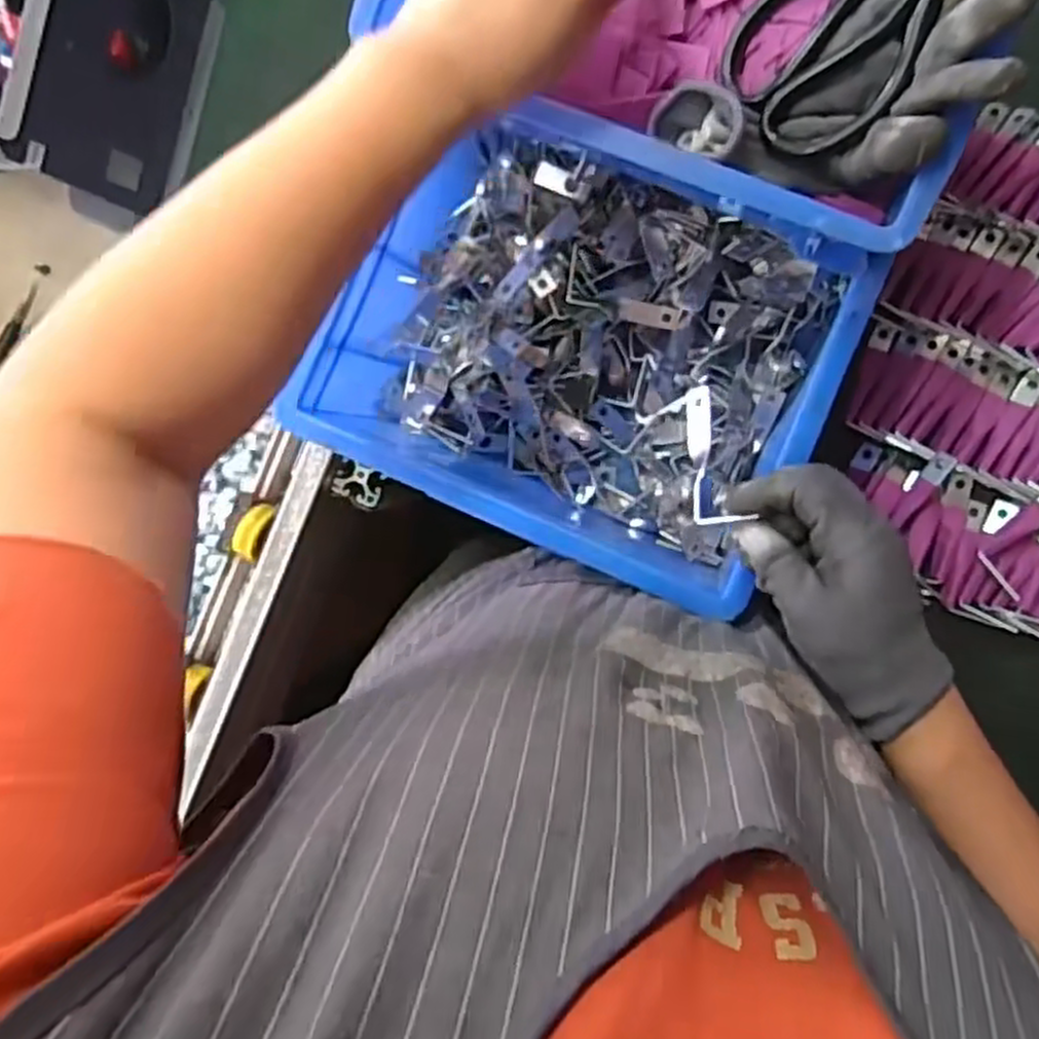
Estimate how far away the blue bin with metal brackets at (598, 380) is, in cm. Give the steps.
Edge pixels: (364, 263), (812, 454)
Actual size ~ 31.9 cm
Apparent size = sqrt((812 - 364)**2 + (454 - 263)**2) = 487 px
Focal length ~ 810 px
Depth = focal length * actual size / apparent size = 810 * 31.9 / 487 = 53.1 cm
